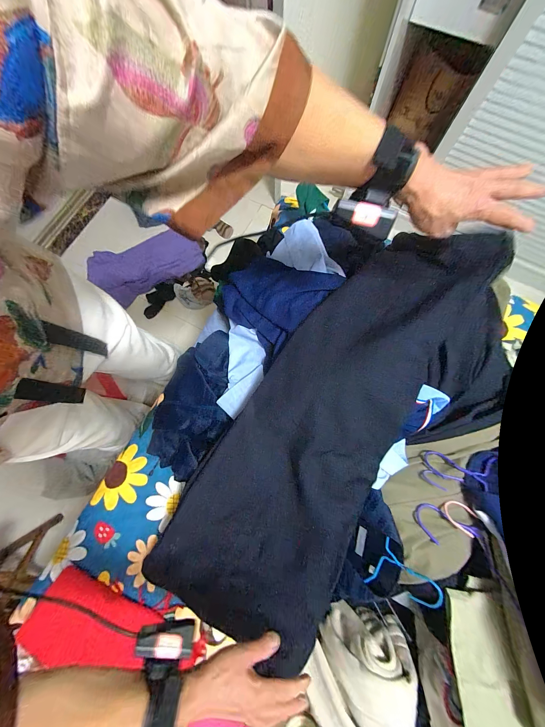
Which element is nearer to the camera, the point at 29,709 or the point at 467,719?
the point at 29,709

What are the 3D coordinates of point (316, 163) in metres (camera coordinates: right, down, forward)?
(0.041, -0.188, 0.233)

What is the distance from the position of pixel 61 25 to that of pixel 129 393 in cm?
115.0

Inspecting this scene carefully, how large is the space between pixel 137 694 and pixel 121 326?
552 mm

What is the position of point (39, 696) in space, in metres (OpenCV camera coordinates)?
(-0.226, 0.323, 0.241)

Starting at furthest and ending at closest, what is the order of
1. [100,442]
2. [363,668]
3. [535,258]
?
[535,258] > [100,442] > [363,668]

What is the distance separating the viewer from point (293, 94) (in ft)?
0.63

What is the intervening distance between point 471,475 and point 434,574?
0.576 feet

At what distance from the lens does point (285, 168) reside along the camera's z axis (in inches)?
9.24

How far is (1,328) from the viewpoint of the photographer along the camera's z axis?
0.676 feet

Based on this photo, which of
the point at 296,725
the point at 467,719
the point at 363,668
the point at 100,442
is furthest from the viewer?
the point at 100,442

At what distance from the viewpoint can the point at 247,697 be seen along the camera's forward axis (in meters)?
0.31

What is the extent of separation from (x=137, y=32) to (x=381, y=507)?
596 millimetres

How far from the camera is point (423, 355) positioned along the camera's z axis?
1.433 ft

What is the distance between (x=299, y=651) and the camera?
45.2 centimetres

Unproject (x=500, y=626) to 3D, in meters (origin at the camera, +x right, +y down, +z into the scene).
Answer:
(0.337, 0.388, 0.367)

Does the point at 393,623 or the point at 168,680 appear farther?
the point at 393,623

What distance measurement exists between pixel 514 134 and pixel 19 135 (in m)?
1.39

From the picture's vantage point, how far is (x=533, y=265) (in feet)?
3.90

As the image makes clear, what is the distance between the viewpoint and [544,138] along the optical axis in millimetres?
843

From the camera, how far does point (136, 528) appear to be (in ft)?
1.91

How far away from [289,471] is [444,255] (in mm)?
523
